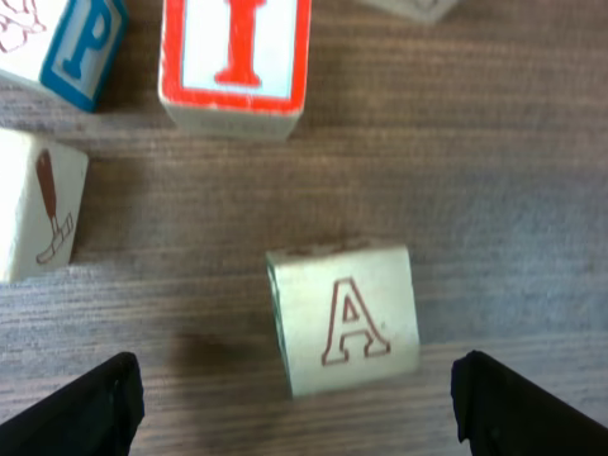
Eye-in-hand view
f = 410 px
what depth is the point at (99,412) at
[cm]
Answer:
~7.7 cm.
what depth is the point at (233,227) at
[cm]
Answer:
~11.6 cm.
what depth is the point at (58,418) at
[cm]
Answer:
~6.5 cm.
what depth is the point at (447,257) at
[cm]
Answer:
~12.5 cm.
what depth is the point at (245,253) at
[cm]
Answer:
~11.7 cm.
